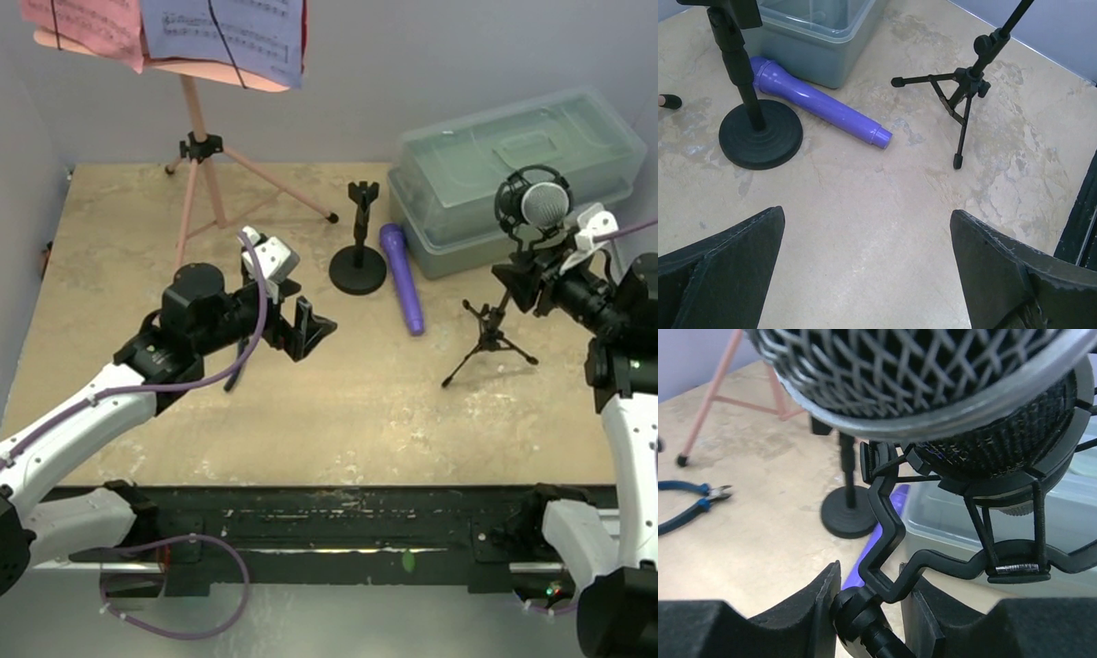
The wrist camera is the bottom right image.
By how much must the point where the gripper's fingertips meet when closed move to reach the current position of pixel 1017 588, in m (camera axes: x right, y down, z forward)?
(0.198, 0.095, 0.265)

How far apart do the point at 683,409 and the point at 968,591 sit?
765 millimetres

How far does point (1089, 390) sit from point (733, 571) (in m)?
0.483

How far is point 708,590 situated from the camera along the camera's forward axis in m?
0.428

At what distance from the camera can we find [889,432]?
0.064 meters

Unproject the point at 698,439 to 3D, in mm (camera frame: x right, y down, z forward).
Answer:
(-396, -119, 653)

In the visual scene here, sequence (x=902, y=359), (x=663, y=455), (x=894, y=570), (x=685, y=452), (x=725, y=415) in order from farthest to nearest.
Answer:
(x=725, y=415) > (x=663, y=455) > (x=685, y=452) > (x=894, y=570) > (x=902, y=359)

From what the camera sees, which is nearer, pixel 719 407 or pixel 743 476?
pixel 743 476

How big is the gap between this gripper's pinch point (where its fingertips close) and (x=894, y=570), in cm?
32.2

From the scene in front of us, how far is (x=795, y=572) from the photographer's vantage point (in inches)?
17.76

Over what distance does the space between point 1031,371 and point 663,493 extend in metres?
0.655

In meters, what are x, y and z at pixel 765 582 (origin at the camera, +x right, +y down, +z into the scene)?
(-0.167, 0.132, 0.439)

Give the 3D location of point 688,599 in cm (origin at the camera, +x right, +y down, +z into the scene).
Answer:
(-27.2, 15.2, 41.9)

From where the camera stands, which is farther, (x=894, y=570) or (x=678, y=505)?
(x=678, y=505)

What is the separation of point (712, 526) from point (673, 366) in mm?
515

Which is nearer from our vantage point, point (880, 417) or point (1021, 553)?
point (880, 417)

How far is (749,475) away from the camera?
0.583 metres

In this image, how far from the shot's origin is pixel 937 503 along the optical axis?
13.47 inches

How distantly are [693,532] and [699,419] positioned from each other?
0.701 ft

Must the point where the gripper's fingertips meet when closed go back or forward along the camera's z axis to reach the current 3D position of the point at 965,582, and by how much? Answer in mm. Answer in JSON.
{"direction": "forward", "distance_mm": 297}

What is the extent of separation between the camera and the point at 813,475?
23.18 inches

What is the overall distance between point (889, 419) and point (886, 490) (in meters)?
0.053

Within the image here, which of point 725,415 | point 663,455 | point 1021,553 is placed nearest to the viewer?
point 1021,553

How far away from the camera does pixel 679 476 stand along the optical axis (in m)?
0.578

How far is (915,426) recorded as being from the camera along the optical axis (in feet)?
0.202

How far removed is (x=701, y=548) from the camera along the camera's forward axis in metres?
0.474

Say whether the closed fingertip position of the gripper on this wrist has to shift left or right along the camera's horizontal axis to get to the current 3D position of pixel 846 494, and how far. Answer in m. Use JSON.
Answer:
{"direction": "left", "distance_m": 0.048}
